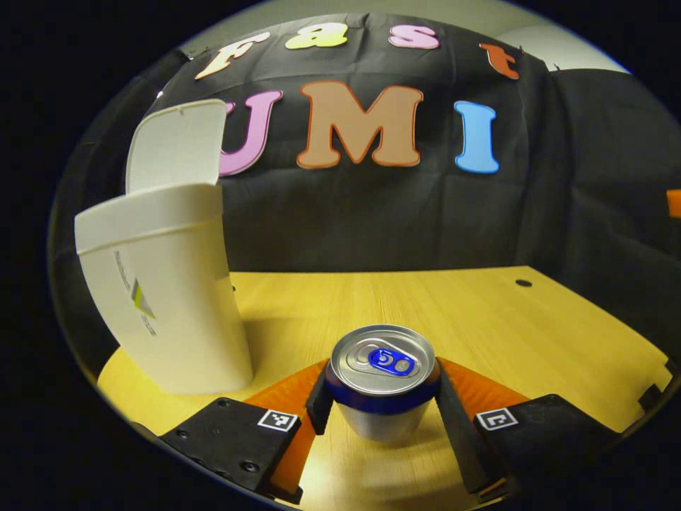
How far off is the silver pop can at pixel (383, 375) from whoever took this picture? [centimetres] 9.5 centimetres
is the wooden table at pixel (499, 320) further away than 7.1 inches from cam yes
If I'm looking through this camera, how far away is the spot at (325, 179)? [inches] 21.7 inches
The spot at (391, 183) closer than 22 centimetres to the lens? no
